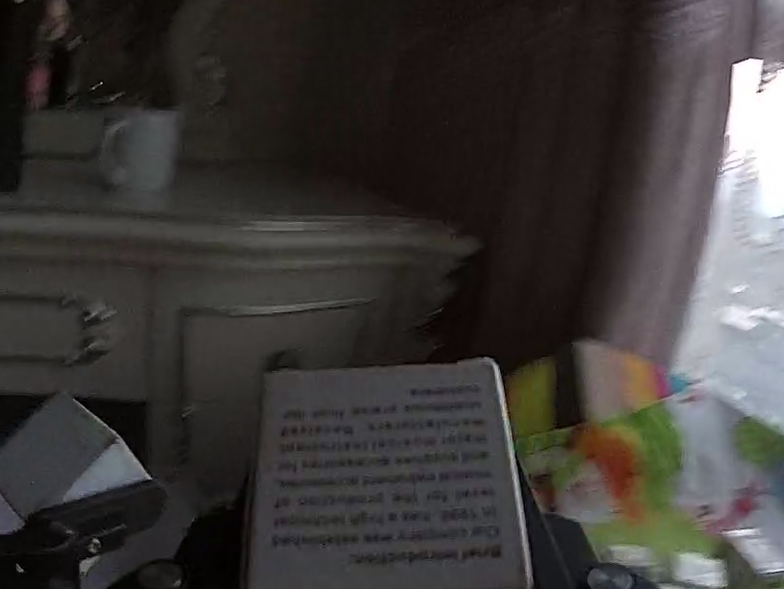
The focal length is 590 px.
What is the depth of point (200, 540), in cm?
8.9
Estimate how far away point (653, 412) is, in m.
0.60
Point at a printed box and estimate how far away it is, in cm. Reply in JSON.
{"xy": [386, 492], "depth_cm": 8.5}
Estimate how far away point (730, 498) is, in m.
0.55
